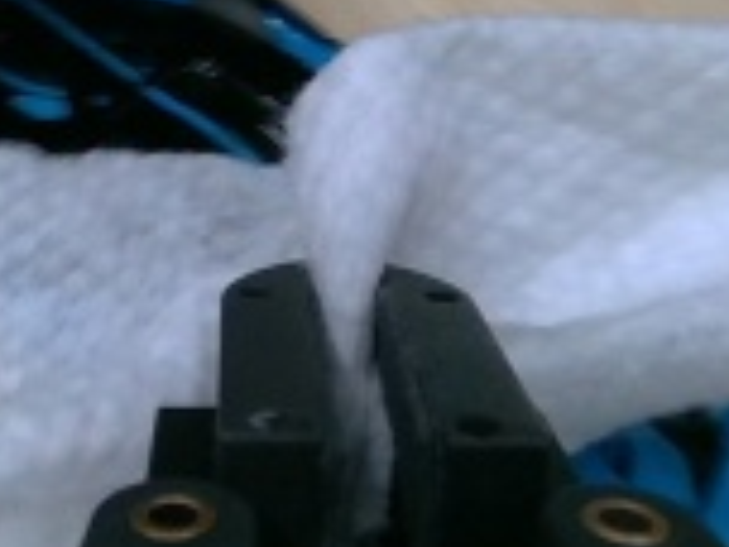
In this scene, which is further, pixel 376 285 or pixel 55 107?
pixel 55 107

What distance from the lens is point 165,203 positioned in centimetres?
11.1

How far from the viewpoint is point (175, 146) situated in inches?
5.55

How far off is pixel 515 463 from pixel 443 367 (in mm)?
12

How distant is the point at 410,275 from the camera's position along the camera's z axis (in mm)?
98

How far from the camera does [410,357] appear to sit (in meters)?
0.083

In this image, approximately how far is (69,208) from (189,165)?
1.5 centimetres

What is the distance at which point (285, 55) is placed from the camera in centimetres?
14.8

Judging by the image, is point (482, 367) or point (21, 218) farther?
point (21, 218)

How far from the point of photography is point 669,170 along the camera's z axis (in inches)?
4.89

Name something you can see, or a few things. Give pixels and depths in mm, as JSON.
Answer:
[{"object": "wipe", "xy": [558, 251], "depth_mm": 121}]

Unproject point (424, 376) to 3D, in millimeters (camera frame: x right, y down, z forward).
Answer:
(4, 8, 80)

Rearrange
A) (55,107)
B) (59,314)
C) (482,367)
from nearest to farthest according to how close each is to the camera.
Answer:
(482,367) < (59,314) < (55,107)

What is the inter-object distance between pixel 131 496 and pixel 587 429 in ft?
0.168

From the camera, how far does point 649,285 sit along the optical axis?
119 mm

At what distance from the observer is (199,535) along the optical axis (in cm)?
6.5

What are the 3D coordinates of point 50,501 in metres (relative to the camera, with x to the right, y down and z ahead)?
(-0.030, 0.022, 0.096)

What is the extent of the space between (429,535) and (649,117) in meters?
0.066
